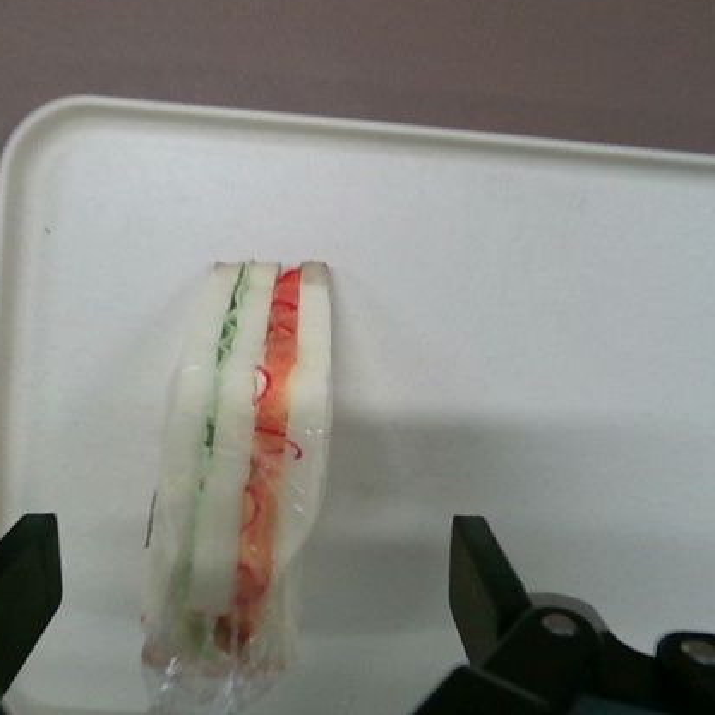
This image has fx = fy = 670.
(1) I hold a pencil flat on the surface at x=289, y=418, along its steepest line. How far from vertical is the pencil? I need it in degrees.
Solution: 63 deg
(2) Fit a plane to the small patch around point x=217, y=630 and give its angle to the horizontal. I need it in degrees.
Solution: 5 deg
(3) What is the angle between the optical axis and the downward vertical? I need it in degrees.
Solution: 8 deg
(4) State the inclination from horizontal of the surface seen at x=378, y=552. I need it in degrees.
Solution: 0 deg
